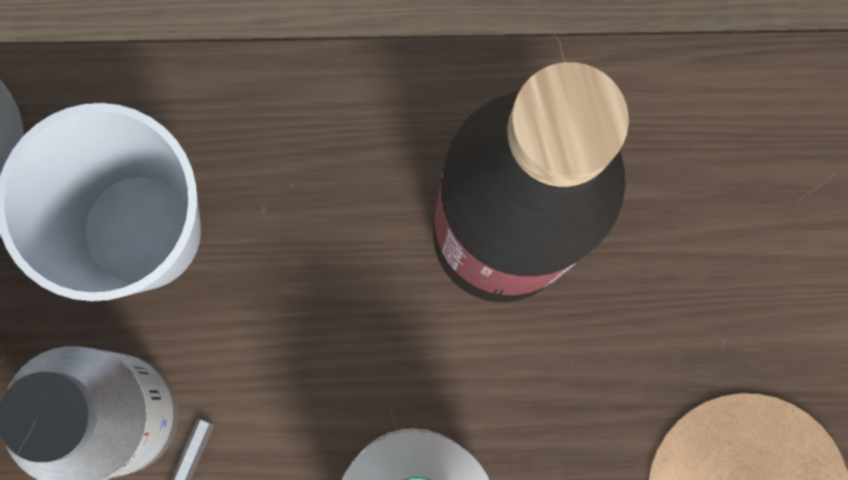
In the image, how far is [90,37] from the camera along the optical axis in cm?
129.6

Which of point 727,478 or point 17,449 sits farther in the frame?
point 727,478

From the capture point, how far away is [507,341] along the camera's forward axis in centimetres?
56.8

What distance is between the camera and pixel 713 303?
57.1 cm

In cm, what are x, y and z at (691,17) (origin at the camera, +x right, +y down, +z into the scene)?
(26.4, -21.9, 131.0)

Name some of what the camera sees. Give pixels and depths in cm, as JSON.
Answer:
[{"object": "cup", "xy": [99, 203], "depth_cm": 56.8}]

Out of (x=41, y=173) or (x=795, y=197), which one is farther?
(x=795, y=197)

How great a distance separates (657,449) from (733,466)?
1.28 inches

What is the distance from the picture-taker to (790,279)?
22.56 inches

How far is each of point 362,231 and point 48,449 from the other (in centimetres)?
18.0

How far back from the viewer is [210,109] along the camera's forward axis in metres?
0.578

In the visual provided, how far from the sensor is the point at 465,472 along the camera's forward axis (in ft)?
1.534

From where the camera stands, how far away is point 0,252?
56.8 cm

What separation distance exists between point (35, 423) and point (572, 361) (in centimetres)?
23.0

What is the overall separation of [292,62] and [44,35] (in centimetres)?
79.0

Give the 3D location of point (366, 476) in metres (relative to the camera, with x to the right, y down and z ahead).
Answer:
(-0.020, 0.083, 0.465)

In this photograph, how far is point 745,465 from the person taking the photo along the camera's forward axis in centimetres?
55.9

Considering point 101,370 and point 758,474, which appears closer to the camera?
point 101,370
